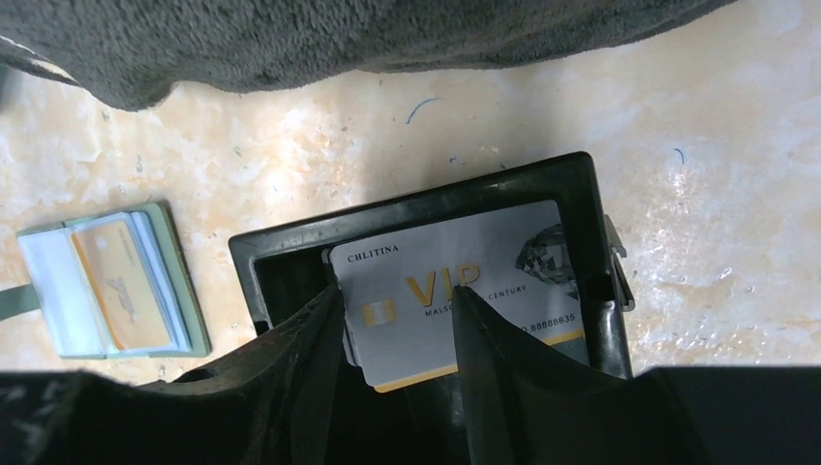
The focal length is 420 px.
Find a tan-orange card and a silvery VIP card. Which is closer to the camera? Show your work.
Tan-orange card: at (104, 242), depth: about 26.9 cm
Silvery VIP card: at (494, 251), depth: about 13.4 cm
Compare the depths: 13.4 < 26.9
Closer: silvery VIP card
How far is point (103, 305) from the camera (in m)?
0.284
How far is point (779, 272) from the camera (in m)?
0.159
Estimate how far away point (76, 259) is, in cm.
28.7
